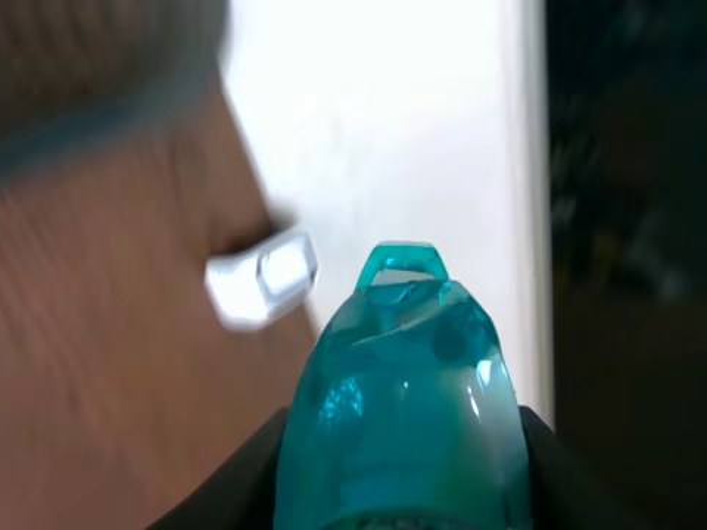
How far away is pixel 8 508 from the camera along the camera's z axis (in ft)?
1.44

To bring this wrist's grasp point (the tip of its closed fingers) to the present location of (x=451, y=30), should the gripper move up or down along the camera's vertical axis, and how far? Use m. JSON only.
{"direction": "up", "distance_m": 0.265}

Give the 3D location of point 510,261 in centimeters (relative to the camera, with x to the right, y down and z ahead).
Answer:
(19.9, -0.5, 59.2)

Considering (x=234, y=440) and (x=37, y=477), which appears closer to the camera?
(x=37, y=477)

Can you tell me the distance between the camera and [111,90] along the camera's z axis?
0.49 metres

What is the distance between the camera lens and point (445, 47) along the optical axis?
1.558 ft

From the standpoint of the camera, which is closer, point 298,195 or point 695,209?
point 298,195

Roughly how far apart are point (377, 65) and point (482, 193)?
0.18 m

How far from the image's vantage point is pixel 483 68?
18.47 inches

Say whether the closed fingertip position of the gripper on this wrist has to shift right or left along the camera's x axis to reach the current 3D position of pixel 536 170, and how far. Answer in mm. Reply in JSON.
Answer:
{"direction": "right", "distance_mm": 202}

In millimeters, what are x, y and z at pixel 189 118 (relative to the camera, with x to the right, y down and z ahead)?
(-189, -170, 570)

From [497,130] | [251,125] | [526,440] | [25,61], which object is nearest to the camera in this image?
[526,440]

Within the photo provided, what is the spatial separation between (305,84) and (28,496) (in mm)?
499

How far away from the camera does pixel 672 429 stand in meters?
1.06

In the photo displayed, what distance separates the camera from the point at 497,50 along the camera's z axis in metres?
0.45

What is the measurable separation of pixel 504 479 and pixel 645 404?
1.27 m

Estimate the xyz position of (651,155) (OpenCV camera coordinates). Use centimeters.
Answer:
(79.4, -29.2, 120.6)

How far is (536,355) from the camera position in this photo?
2.197 feet

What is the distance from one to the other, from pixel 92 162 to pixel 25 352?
18.3 cm

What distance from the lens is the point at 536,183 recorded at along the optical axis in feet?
1.75

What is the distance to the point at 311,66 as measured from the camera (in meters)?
0.56

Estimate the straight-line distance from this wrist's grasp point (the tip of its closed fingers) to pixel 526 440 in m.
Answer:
0.03

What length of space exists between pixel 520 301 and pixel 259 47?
453 mm

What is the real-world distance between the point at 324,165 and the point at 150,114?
0.21 m

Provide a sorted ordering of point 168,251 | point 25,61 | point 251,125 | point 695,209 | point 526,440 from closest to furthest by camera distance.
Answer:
point 526,440 < point 25,61 < point 168,251 < point 251,125 < point 695,209

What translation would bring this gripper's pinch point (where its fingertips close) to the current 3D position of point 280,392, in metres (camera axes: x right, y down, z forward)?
(-0.119, 0.166, 0.665)

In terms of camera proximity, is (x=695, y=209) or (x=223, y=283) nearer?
(x=223, y=283)
